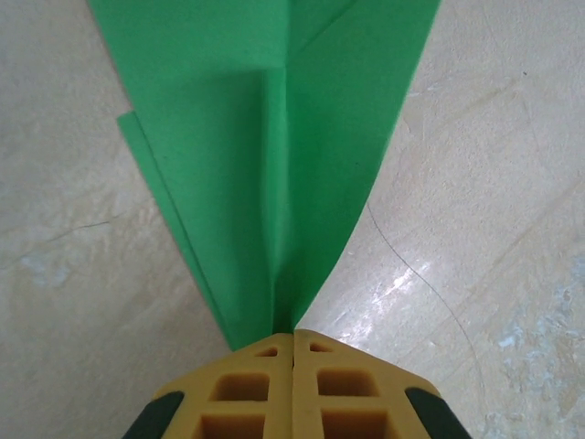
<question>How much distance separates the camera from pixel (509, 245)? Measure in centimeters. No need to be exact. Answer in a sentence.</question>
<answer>It's about 12 centimetres away.</answer>
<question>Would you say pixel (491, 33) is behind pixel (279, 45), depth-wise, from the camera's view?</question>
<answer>Yes</answer>
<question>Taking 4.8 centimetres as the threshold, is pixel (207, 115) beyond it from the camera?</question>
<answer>Yes</answer>
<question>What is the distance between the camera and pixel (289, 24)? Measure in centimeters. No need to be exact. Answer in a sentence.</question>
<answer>I'd estimate 11 centimetres.</answer>
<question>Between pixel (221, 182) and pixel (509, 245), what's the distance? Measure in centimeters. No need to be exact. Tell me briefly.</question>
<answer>10 centimetres</answer>
